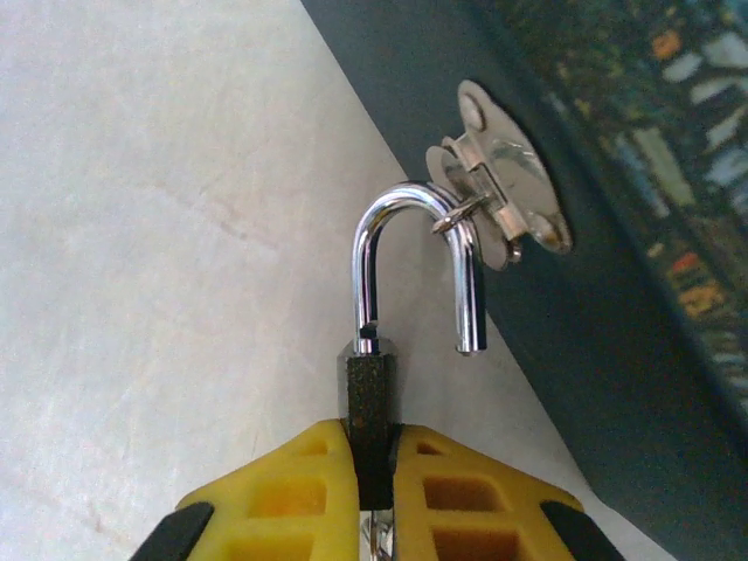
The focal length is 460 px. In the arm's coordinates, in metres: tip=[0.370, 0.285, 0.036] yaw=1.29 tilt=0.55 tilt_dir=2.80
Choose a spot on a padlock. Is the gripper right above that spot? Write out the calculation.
Padlock: at (369, 397)
Where the gripper would land: (372, 432)
Gap right in the picture ~ -0.002 m
Gap up in the picture ~ 0.013 m
Picture right, in the arm's axes = (cos(yaw), sin(yaw)) = (cos(1.29), sin(1.29)) = (0.277, 0.961)
Picture up, in the arm's axes = (-sin(yaw), cos(yaw)) = (-0.961, 0.277)
Move = gap right * picture right + gap up * picture up = -0.002 * (0.277, 0.961) + 0.013 * (-0.961, 0.277) = (-0.013, 0.002) m
Target = tip + move = (0.370, 0.285) + (-0.013, 0.002) = (0.357, 0.287) m
Distance to move = sqrt((-0.013)**2 + 0.002**2) = 0.013 m
Lined up (within 0.02 m)? 0.013 < 0.02, so yes
